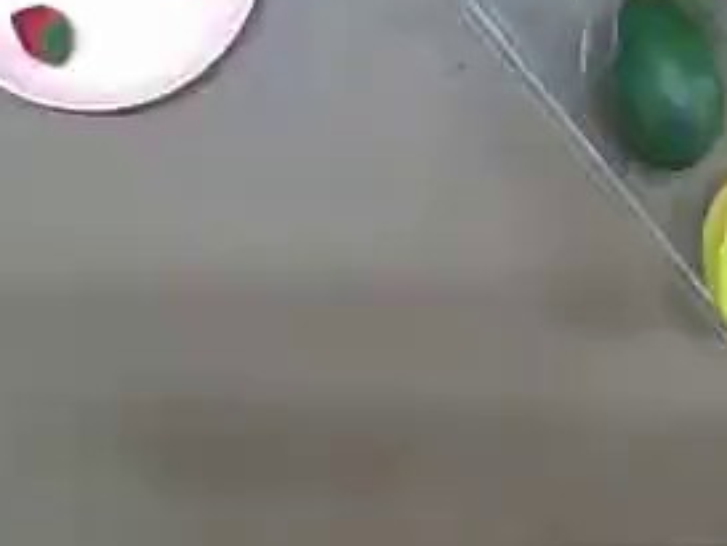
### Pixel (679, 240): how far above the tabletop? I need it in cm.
0.0 centimetres

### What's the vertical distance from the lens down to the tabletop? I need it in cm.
61.6 centimetres

